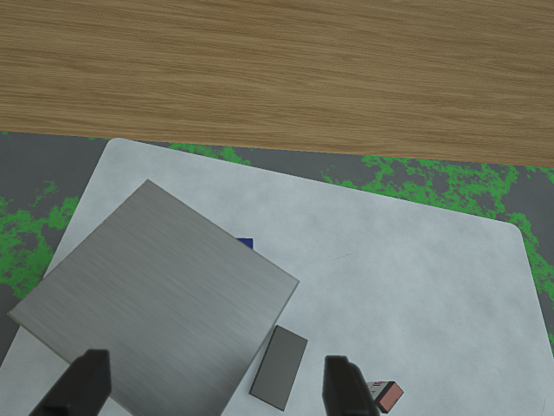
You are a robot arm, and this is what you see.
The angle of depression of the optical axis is 59°.
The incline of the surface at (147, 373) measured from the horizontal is 0°.
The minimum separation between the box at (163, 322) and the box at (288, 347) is 2cm.
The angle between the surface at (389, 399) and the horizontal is 0°.
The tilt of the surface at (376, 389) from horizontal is 90°.
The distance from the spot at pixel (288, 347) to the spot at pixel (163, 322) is 20cm.
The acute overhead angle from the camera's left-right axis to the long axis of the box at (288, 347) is 67°.
